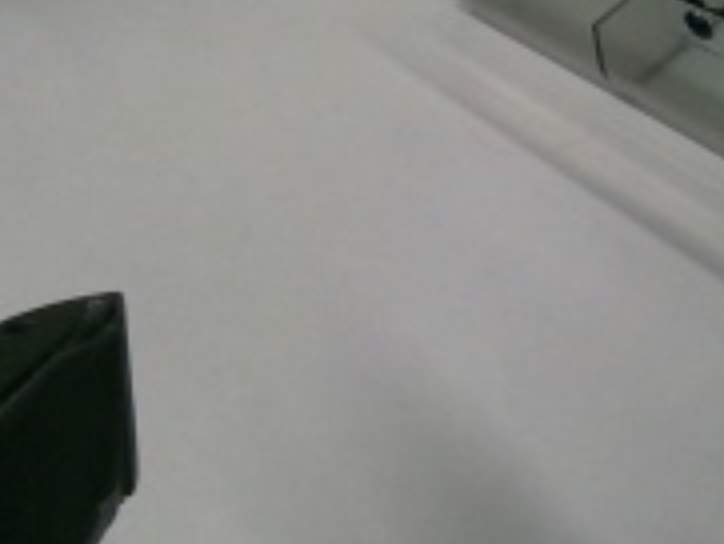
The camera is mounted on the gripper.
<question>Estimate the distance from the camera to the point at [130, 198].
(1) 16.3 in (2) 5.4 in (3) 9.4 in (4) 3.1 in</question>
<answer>(3) 9.4 in</answer>
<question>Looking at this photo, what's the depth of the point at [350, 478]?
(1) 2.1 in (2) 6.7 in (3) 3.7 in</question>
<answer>(2) 6.7 in</answer>
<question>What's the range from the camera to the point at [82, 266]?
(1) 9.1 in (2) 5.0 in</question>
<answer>(1) 9.1 in</answer>
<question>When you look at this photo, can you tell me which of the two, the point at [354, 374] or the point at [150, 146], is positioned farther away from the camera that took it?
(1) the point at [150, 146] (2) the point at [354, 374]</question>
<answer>(1) the point at [150, 146]</answer>
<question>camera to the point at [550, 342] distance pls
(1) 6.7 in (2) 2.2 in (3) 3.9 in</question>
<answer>(1) 6.7 in</answer>
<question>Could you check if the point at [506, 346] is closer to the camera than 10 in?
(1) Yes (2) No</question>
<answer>(1) Yes</answer>
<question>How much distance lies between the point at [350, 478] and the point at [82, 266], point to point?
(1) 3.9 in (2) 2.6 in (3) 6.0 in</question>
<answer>(1) 3.9 in</answer>
